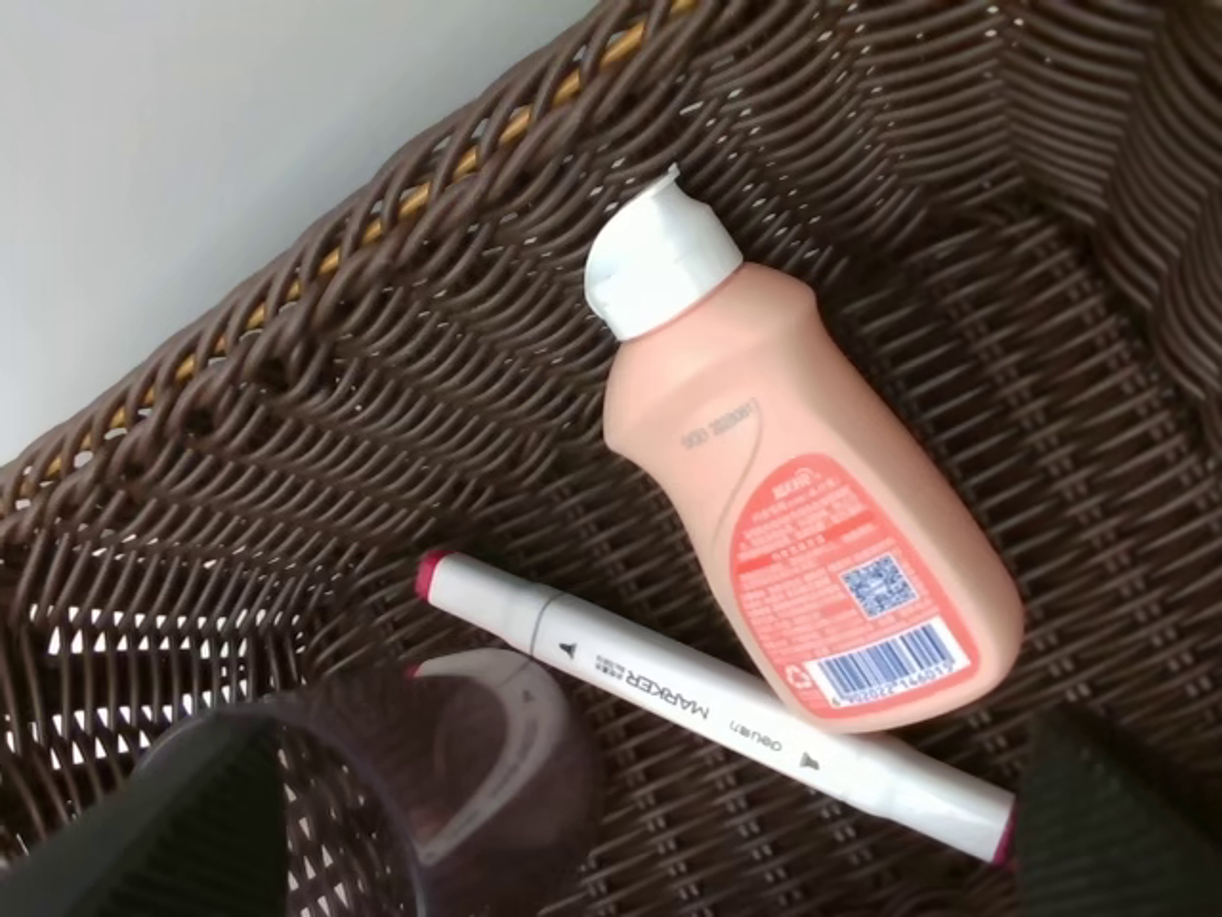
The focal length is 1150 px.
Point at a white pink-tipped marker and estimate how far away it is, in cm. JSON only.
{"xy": [707, 707], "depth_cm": 26.6}
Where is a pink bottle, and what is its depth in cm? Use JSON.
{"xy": [804, 516], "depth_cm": 22.1}
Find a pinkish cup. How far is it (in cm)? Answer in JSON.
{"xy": [461, 767], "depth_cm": 23.3}
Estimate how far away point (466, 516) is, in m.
0.308
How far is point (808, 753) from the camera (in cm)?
25.7
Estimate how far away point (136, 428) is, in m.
0.242
